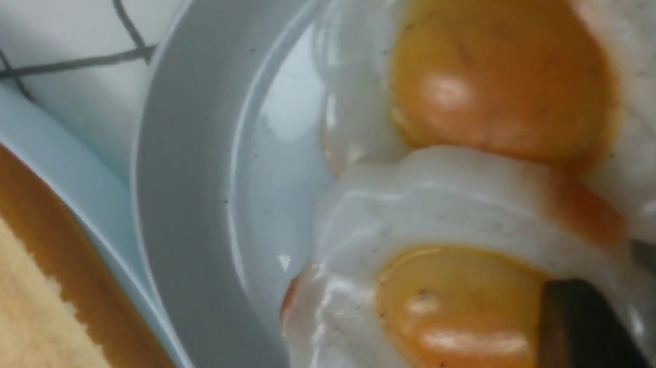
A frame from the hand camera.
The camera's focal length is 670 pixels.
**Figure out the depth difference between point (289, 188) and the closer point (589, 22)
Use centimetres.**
By about 7.7 centimetres.

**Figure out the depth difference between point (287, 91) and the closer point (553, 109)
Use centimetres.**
By about 6.1 centimetres.

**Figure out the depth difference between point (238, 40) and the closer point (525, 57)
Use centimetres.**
By about 5.8 centimetres.

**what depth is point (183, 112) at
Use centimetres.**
About 17.3 centimetres from the camera.

